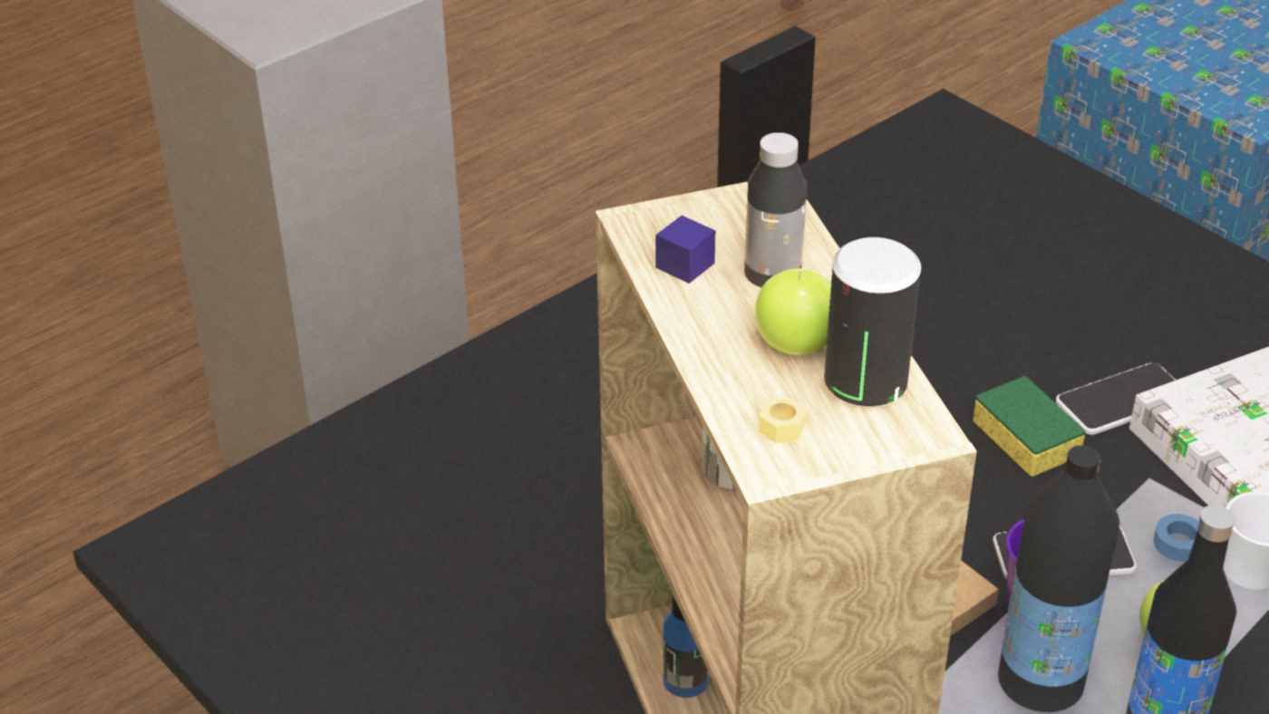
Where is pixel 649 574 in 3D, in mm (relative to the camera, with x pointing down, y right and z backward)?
(226, 16, -2018)

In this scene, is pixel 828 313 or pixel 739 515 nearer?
pixel 828 313

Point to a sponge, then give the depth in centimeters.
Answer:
(1027,425), 222.7 centimeters

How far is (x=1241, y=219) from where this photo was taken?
119.17 inches

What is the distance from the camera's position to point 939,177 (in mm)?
2679

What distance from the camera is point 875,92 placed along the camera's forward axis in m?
4.284

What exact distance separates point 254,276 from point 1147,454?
1.358 metres

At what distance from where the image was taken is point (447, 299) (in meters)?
3.067

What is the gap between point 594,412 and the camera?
2310 millimetres

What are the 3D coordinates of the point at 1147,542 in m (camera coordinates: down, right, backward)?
(0.204, 0.564, -2.137)

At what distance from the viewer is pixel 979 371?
7.753 feet

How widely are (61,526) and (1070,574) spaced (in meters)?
1.991

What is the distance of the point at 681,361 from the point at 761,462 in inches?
5.24

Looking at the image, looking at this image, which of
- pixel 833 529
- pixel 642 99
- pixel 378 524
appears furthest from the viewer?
pixel 642 99

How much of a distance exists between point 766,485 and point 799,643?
0.173 meters

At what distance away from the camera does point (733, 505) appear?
70.95 inches

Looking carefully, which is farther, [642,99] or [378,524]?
[642,99]

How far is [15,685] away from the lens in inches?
118.12
